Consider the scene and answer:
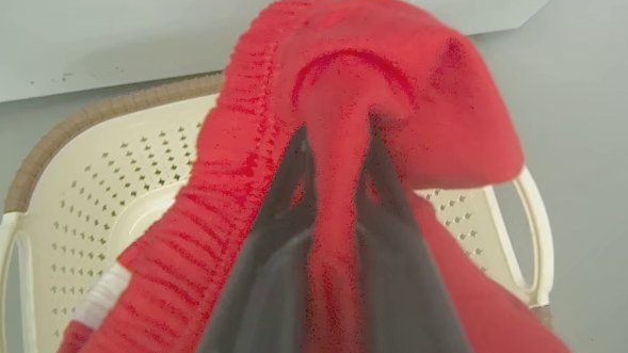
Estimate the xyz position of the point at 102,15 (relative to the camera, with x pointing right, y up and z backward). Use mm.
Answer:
(-147, 112, -364)

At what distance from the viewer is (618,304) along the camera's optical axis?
1.638ft

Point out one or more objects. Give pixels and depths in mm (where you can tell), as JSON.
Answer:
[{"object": "basket", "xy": [83, 175], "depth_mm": 360}, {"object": "clothes", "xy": [404, 78]}]

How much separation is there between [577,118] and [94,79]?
475mm

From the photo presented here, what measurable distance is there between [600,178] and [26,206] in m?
0.503

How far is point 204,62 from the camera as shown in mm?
469

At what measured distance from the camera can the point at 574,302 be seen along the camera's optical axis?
1.620 feet

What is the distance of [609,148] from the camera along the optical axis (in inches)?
21.04

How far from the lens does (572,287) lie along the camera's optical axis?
0.497 metres

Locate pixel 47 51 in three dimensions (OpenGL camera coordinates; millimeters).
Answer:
(-202, 94, -400)

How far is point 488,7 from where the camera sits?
1.561 ft

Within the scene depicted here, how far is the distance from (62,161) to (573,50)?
0.511m

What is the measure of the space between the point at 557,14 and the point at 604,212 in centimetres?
22.5

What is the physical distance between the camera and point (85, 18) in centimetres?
36.6

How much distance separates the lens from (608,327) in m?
0.493
